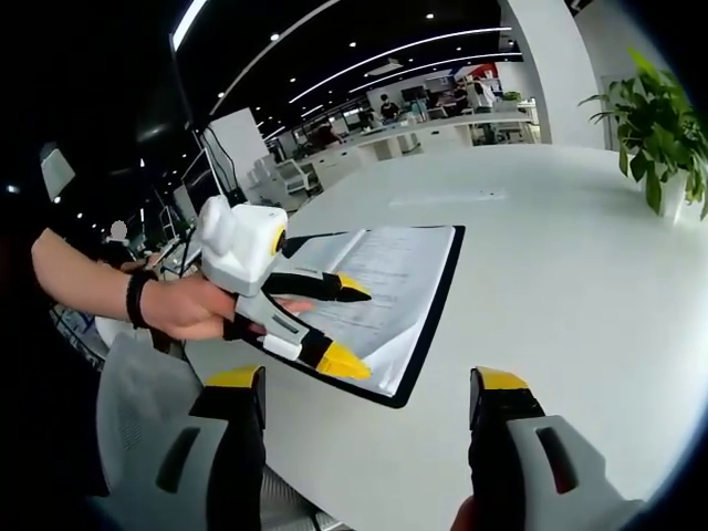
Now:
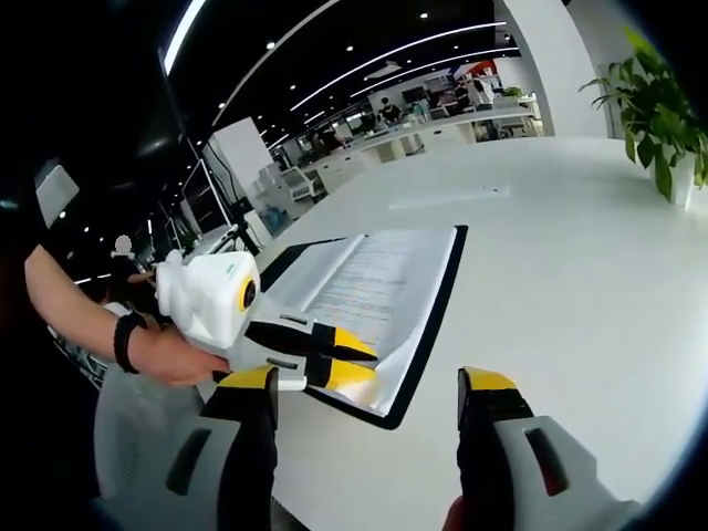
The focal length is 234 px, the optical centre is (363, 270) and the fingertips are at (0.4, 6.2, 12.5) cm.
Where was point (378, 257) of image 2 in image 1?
[381, 251]
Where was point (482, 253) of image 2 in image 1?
[480, 253]
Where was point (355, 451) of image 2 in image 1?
[360, 431]
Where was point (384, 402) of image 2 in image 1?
[391, 382]
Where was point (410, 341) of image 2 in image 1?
[413, 328]
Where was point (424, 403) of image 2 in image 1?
[428, 384]
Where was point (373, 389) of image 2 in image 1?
[379, 370]
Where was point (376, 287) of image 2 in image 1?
[379, 278]
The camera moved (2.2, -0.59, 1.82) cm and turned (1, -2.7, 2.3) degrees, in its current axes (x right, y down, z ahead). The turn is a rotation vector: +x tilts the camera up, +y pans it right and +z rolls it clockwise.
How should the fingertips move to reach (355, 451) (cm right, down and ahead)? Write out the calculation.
Match in image 1: (360, 431)
Lens distortion: too large to triangulate
Estimated depth ~ 15.5 cm
Right of the camera ~ -0.7 cm
Down from the camera ~ 15.5 cm
Offset = (right, down, depth) - fingertips = (-0.7, 15.5, 15.5) - (0.4, 6.2, 12.5) = (-1.1, 9.3, 3.0) cm
Is that point where the fingertips would close? no
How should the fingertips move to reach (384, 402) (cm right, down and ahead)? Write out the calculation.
Match in image 1: (391, 382)
Lens distortion: large, but it has little effect on this depth
With the camera's turn undone = (391, 382) rotated by (-1, 2.7, -2.3) degrees = (407, 386)
Parallax in x = 407 - 384 = 23 px
Pixels from centre = 407 - 363 = 44 px
Depth = (focal length * move right - pixels from centre * move ahead) / parallax = (234 * 2.2 - 44 * 1.82) / 23 = (514.8 - 80.08) / 23 = 434.72 / 23 = 18.9 cm
Right of the camera ~ 1.9 cm
Down from the camera ~ 12.0 cm
Offset = (right, down, depth) - fingertips = (1.9, 12.0, 18.9) - (0.4, 6.2, 12.5) = (1.5, 5.8, 6.4) cm
Is that point where the fingertips would close? no
